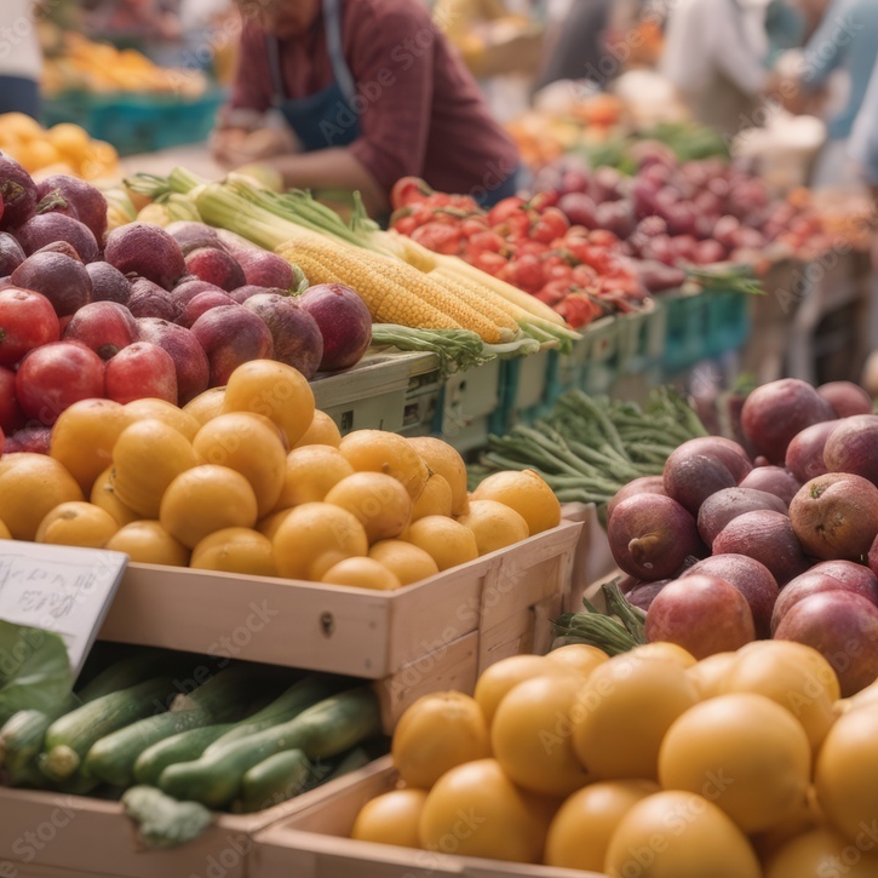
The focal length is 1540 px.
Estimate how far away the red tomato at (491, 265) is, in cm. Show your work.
Edges: (472, 257), (502, 273)
Real size ≈ 8.9 cm
Size in the image = √((502 - 472)² + (273 - 257)²) = 34 px
Distance from the camera = focal length · real size / size in the image = 1540 · 8.9 / 34 = 403.1 cm
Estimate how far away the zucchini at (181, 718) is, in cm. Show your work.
Edges: (87, 776), (256, 675)
Real size ≈ 25.8 cm
Size in the image = √((256 - 87)² + (776 - 675)²) = 197 px
Distance from the camera = focal length · real size / size in the image = 1540 · 25.8 / 197 = 201.7 cm
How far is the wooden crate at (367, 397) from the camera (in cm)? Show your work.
Edges: (311, 387), (440, 387)
Real size ≈ 25.3 cm
Size in the image = 440 - 311 = 129 px
Distance from the camera = focal length · real size / size in the image = 1540 · 25.3 / 129 = 302.0 cm
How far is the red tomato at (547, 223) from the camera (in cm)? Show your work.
Edges: (558, 209), (539, 242)
Real size ≈ 11.3 cm
Size in the image = √((558 - 539)² + (242 - 209)²) = 38 px
Distance from the camera = focal length · real size / size in the image = 1540 · 11.3 / 38 = 457.9 cm
